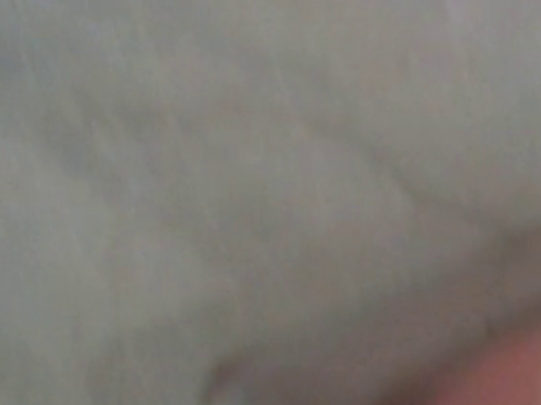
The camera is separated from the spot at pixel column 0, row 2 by 182 mm.
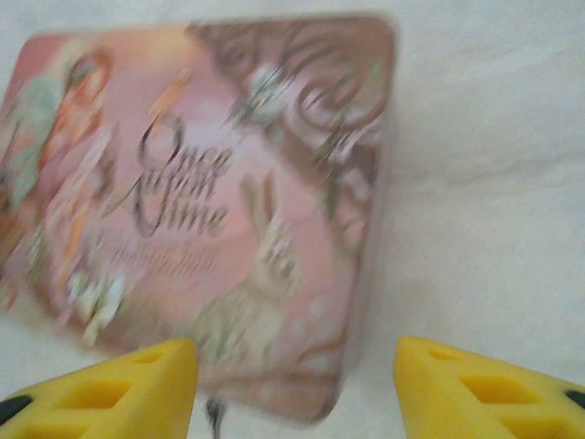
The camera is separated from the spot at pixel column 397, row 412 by 201 mm.
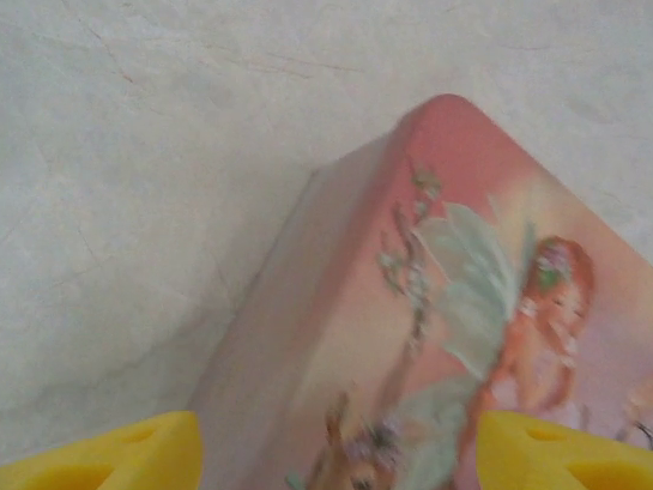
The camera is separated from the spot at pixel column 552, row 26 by 289 mm.
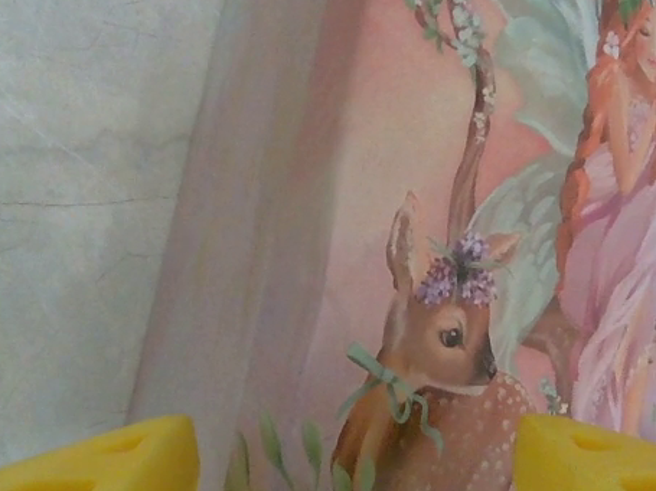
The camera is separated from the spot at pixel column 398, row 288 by 94 mm.
